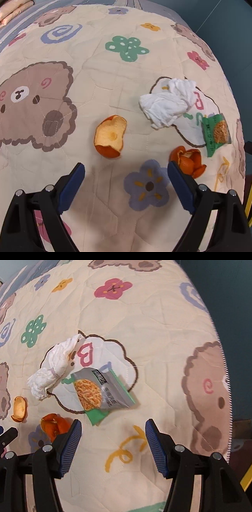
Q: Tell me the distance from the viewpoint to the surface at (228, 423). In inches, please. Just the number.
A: 6.5
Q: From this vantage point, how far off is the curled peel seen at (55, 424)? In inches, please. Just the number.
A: 7.8
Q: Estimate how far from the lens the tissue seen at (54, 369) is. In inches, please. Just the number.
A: 8.4
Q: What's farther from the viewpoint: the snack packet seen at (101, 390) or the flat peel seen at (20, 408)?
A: flat peel
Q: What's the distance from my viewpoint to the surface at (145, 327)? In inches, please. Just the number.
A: 8.6
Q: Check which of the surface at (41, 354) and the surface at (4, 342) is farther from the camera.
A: surface at (4, 342)
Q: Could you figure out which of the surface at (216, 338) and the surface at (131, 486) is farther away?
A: surface at (216, 338)
